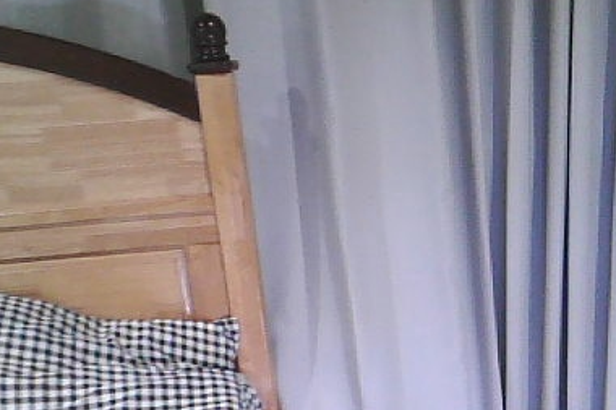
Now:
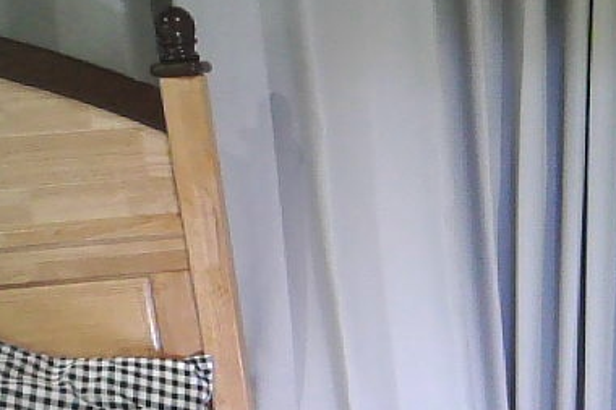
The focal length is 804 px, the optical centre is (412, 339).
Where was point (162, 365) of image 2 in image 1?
[195, 326]
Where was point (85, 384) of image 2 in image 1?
[128, 341]
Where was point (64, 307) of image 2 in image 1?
[109, 274]
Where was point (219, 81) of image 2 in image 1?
[245, 77]
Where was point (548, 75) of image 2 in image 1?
[534, 72]
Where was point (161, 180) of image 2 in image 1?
[195, 164]
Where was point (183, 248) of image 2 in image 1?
[214, 224]
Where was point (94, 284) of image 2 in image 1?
[136, 254]
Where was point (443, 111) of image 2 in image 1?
[440, 103]
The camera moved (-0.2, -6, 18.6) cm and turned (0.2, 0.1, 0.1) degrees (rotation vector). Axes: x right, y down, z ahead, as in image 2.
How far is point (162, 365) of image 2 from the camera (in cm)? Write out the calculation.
Match in image 1: (195, 326)
Lens distortion: small
With the camera's turn undone = (195, 326) rotated by (-0.2, -0.1, -0.1) degrees = (193, 329)
Shift in y = 329 - 365 = -36 px
Pixels from centre = 329 - 339 = -10 px
Depth = (focal length * move down - pixels from centre * move ahead) / shift = (804 * (-6) - (-10) * 18.6) / (-36) = (-4824 - (-186)) / (-36) = -4638 / (-36) = 128.8 cm
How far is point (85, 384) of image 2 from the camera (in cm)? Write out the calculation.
Match in image 1: (128, 341)
Lens distortion: small
With the camera's turn undone = (128, 341) rotated by (-0.2, -0.1, -0.1) degrees = (126, 344)
Shift in x = 126 - 85 = 41 px
Pixels from centre = 126 - 412 = -286 px
Depth = (focal length * move right - pixels from centre * move ahead) / shift = (804 * (-0.2) - (-286) * 18.6) / 41 = (-160.8 - (-5319.6)) / 41 = 5158.8 / 41 = 125.8 cm
